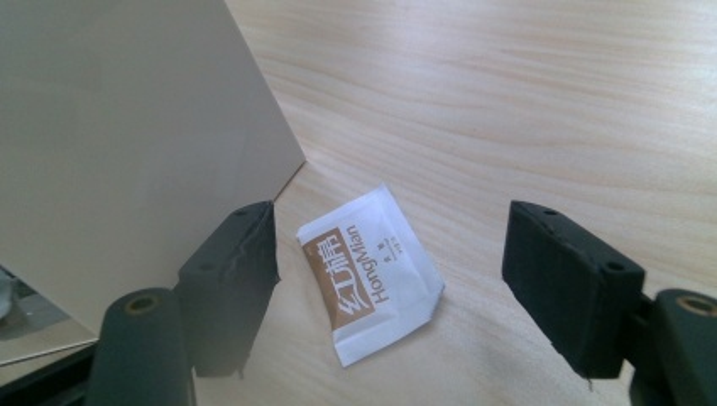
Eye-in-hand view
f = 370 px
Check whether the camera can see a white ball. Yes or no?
no
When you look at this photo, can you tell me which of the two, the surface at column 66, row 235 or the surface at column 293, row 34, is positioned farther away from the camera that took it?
the surface at column 293, row 34
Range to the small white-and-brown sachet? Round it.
~6 inches
